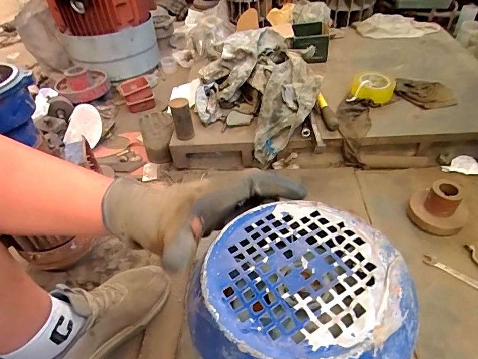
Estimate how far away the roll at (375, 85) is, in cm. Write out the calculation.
Edge pixels: (350, 88), (395, 87)
Physical size ≈ 13.4 cm
Apparent size = √((395 − 350)² + (88 − 87)²) = 45 px
Focal length ≈ 340 px
Distance from the camera = focal length × physical size ÷ apparent size = 340 × 13.4 ÷ 45 = 101.2 cm
